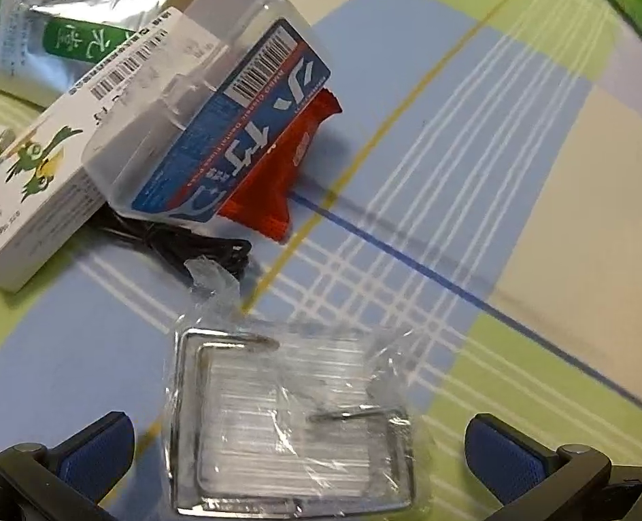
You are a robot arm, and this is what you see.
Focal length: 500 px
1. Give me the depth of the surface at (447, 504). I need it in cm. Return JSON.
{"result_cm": 15.4}
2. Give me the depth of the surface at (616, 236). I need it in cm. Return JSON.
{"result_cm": 21.0}
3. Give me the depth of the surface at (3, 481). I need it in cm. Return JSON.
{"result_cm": 6.9}
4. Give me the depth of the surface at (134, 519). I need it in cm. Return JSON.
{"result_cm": 14.2}
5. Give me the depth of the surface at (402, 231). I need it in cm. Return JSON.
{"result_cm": 20.2}
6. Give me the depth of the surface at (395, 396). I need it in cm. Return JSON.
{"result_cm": 17.1}
